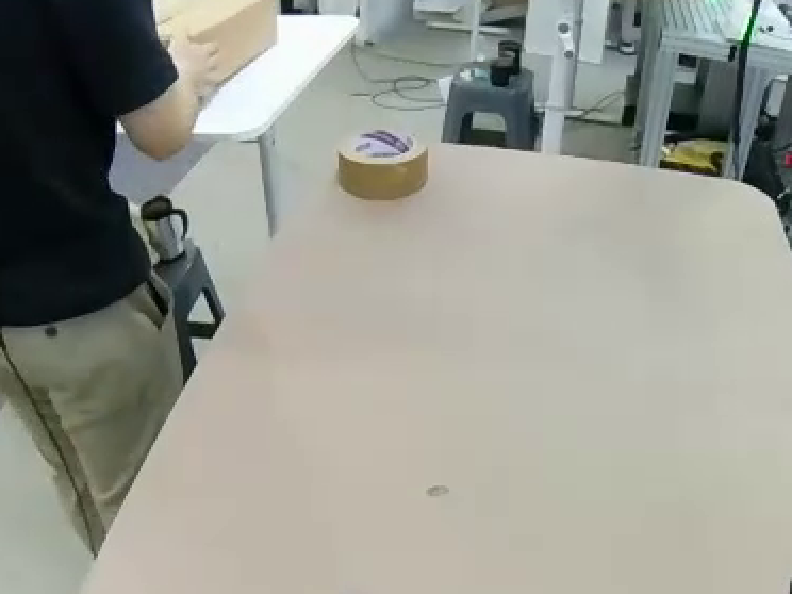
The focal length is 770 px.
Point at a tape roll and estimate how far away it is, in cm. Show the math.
Pixel: (384, 167)
Edges: (339, 165), (426, 165)
Span in pixels = 426 - 339 = 87 px
Physical span: about 10.5 cm
Depth = focal length * physical span / span in pixels = 770 * 10.5 / 87 = 92.9 cm
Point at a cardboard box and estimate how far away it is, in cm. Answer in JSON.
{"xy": [237, 20], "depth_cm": 117.3}
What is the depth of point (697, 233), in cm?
89.7
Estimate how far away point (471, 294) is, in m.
0.773
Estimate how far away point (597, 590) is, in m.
0.537
